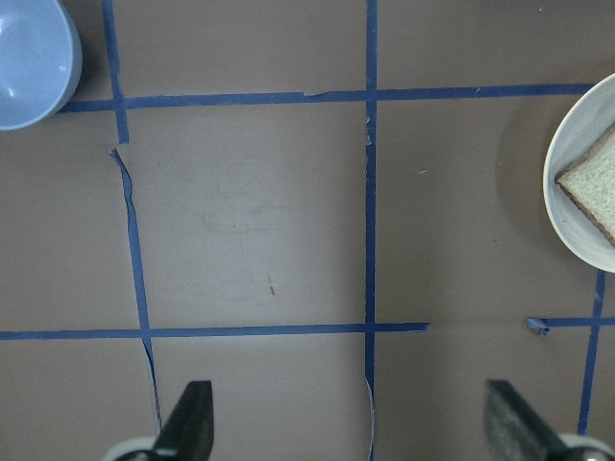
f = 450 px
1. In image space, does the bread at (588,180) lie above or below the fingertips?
Above.
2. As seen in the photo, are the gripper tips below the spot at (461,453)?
No.
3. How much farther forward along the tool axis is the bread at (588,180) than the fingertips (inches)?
About 10.7 inches.
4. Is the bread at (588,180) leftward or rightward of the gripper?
Right.
